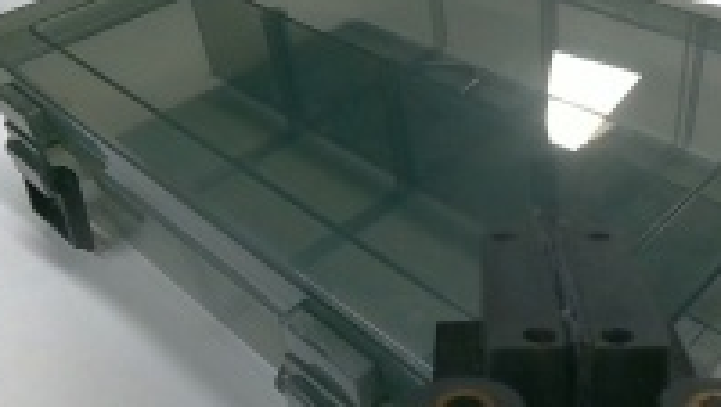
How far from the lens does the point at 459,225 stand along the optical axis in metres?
0.203

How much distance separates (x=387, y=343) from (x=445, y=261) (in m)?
0.089

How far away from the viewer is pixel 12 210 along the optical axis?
241mm

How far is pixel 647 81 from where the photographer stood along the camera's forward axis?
212 millimetres

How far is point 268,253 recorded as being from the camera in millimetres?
132

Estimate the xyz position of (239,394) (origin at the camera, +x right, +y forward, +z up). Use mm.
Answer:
(-25, 173, -41)

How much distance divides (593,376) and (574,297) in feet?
0.042

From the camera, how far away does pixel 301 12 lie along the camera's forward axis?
28.8 centimetres

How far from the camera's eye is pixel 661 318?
7.7 centimetres

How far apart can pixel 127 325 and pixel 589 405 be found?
0.143 m

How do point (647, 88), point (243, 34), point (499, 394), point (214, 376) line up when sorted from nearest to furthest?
point (499, 394) < point (214, 376) < point (647, 88) < point (243, 34)

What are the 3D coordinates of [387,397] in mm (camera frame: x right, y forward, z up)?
(4, 109, -27)

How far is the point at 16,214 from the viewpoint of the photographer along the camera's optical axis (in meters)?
0.239

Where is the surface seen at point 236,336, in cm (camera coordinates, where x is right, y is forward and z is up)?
(-2.8, 18.6, -3.1)

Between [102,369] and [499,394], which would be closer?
[499,394]

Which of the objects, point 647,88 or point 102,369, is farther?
point 647,88

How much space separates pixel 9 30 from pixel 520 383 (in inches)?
7.96

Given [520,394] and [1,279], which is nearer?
[520,394]

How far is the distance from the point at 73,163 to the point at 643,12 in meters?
0.150

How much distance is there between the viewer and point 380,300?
18.6 centimetres

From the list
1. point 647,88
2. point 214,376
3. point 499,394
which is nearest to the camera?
point 499,394

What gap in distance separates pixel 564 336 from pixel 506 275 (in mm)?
15

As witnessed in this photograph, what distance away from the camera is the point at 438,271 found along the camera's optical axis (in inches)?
7.50
